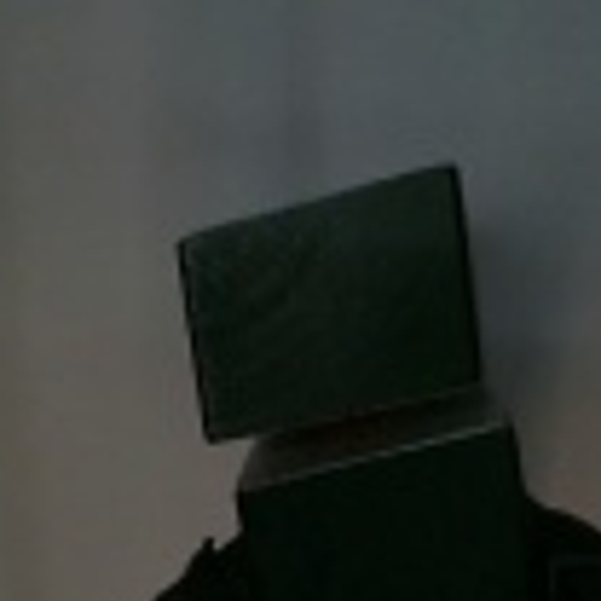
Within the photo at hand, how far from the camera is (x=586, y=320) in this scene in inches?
6.30

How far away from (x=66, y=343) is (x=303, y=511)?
89 millimetres

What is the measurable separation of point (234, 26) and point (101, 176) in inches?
1.29

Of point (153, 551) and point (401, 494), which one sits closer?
point (401, 494)

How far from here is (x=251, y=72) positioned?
0.17 m

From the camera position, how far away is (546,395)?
0.16 metres

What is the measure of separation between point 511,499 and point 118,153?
0.10m

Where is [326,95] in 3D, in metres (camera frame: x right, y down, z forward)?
(0.005, -0.027, 0.165)

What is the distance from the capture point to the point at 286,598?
0.10m

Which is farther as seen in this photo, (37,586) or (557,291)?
(37,586)

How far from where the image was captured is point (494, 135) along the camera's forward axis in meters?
0.16

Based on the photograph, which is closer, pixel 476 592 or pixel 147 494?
pixel 476 592

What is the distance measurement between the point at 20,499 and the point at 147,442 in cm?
3.0

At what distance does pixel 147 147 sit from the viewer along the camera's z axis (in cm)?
17.3

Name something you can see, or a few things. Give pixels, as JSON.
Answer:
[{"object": "sushi roll", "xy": [326, 291]}]

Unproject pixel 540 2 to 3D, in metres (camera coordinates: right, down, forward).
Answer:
(0.041, -0.037, 0.157)

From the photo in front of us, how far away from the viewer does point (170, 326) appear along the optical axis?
0.574 ft

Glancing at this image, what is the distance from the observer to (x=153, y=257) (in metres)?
0.17
